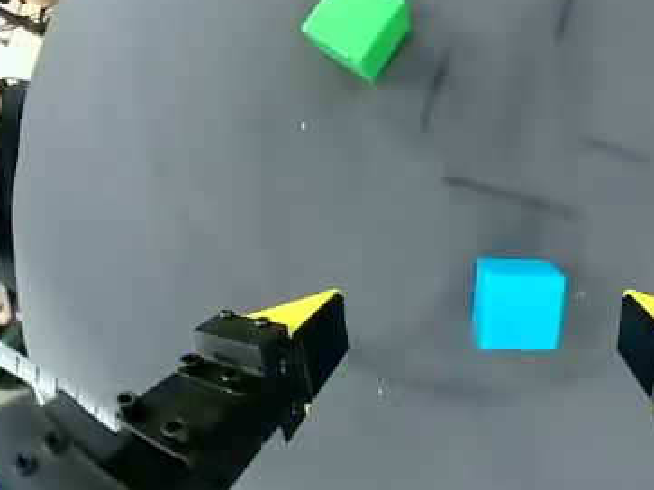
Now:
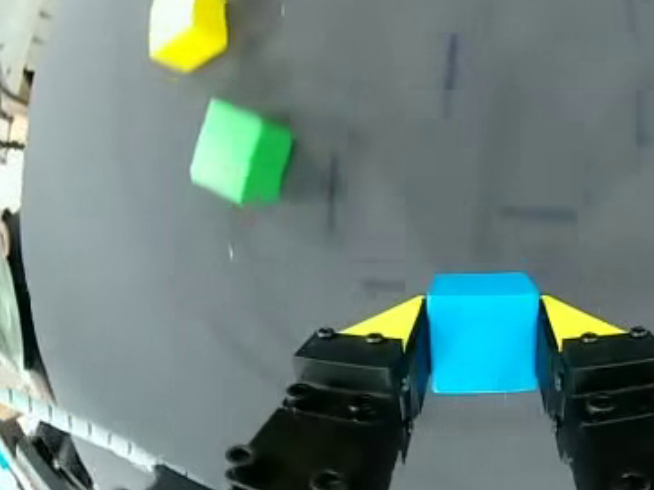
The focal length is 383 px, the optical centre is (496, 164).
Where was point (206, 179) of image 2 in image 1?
[322, 38]
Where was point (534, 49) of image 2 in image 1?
[628, 14]
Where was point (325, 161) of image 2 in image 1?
[438, 53]
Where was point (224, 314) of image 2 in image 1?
[273, 192]
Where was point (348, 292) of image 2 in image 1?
[427, 183]
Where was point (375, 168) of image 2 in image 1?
[482, 73]
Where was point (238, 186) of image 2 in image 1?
[360, 51]
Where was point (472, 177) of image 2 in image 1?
[565, 101]
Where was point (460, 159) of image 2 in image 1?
[557, 84]
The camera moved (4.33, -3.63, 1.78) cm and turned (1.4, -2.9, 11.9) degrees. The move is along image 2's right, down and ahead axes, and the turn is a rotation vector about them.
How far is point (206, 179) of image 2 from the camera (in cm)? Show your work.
In image 1: (322, 38)
Lens distortion: too large to triangulate
Depth: about 11.4 cm
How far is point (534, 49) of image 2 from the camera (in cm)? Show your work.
In image 1: (628, 14)
Lens distortion: too large to triangulate
Depth: about 15.7 cm
